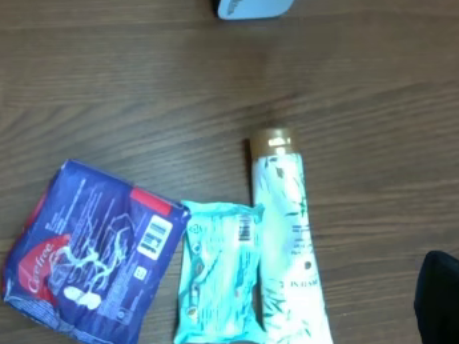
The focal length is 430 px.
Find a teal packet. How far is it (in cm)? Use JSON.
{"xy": [217, 322], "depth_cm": 37.7}
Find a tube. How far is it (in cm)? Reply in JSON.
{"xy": [292, 287], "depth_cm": 38.9}
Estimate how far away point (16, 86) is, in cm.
43.6
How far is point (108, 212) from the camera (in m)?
0.357
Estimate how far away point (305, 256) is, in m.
0.390
